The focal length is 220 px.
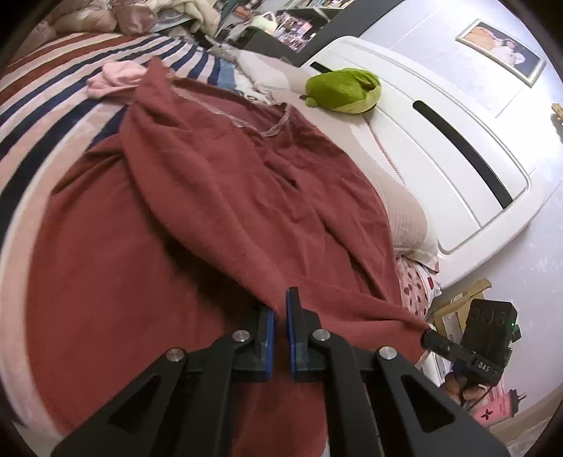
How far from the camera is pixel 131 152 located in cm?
14.6

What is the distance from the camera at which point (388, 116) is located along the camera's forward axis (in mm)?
696

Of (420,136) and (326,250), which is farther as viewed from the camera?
(420,136)

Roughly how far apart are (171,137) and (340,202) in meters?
0.242

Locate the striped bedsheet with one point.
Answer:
(53, 105)

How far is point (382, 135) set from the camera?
2.329 ft

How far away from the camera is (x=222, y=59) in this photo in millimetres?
779

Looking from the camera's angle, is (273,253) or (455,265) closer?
(273,253)

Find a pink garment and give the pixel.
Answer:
(116, 76)

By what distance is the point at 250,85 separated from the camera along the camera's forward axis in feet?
2.142

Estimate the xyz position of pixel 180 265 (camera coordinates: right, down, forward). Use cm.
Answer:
(-7.0, 2.0, 14.1)

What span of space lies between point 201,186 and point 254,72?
0.876m

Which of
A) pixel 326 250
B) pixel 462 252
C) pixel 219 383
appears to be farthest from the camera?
pixel 462 252

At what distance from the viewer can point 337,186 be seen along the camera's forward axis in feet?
1.074

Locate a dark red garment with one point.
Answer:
[218, 197]

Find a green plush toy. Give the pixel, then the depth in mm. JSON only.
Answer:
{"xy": [343, 91], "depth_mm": 554}

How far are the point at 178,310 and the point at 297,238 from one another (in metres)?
0.148

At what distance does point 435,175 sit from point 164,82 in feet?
2.468

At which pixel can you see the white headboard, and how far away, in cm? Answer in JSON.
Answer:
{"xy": [440, 141], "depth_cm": 54.4}

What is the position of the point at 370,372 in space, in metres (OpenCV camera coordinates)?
(0.033, 0.049, 0.063)

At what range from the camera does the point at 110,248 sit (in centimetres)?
11.6

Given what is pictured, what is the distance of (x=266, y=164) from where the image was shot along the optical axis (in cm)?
30.9
